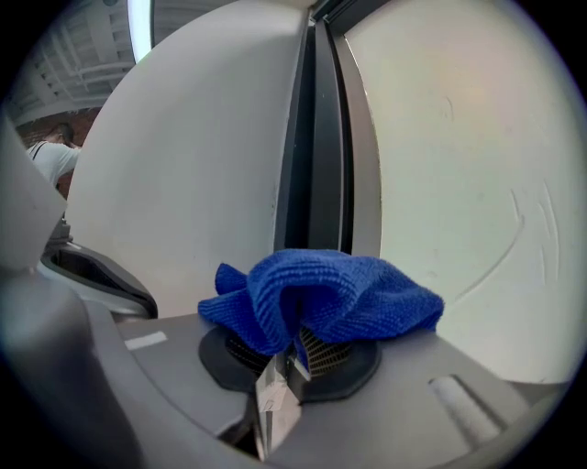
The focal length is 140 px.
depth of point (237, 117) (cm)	15
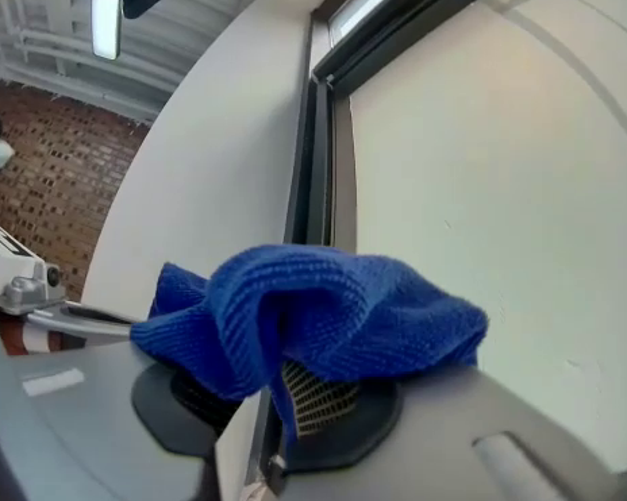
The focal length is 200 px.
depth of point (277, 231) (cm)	37
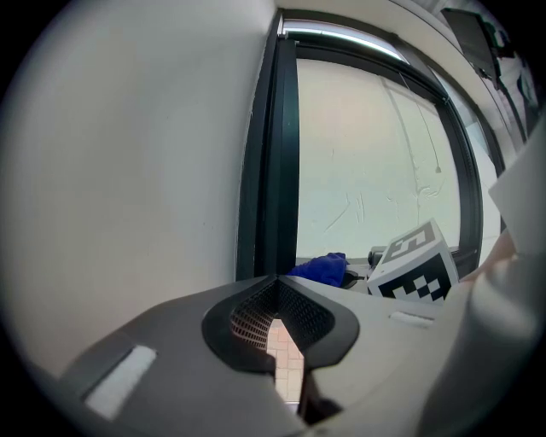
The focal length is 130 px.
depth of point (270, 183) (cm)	22
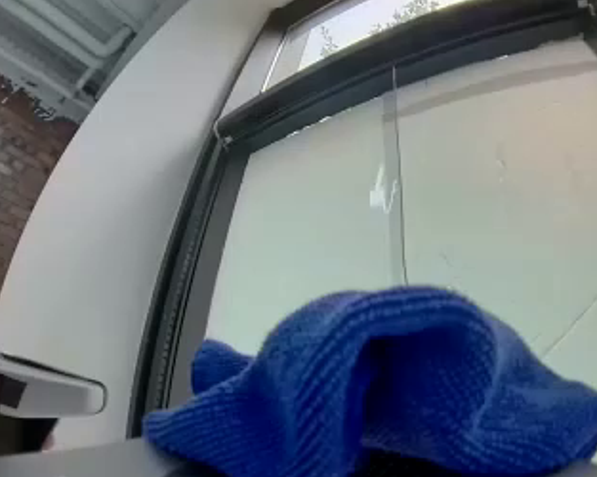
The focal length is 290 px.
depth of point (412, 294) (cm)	6
